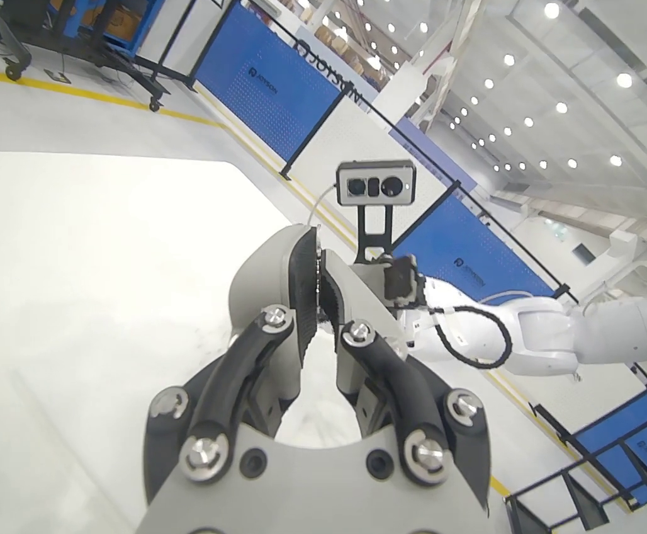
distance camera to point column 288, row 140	3.106 metres
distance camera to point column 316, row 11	5.361 metres
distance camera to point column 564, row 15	3.206 metres
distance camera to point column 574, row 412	3.306 metres
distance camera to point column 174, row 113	2.412 metres
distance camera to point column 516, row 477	2.135 metres
